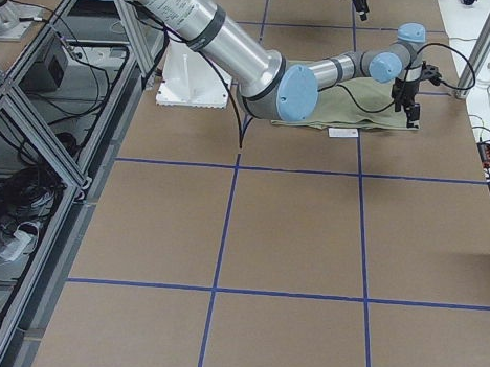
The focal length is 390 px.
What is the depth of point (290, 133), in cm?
133.9
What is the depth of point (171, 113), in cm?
139.2
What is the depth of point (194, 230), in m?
1.121
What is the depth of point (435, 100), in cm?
143.4
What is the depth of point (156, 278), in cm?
103.6
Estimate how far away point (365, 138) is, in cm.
132.6
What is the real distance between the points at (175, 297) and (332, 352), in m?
0.423
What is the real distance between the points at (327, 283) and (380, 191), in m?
0.348
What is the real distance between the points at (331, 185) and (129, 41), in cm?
84.2
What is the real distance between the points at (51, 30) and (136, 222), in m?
1.220
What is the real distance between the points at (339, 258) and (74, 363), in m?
0.701
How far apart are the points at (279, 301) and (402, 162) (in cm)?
60.8
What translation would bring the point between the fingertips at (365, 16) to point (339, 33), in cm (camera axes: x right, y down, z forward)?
-7.0, -1.5, 21.5
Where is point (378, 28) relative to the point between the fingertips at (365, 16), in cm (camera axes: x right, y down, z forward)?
10.1, -4.3, 22.8
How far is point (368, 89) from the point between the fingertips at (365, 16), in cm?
27.7
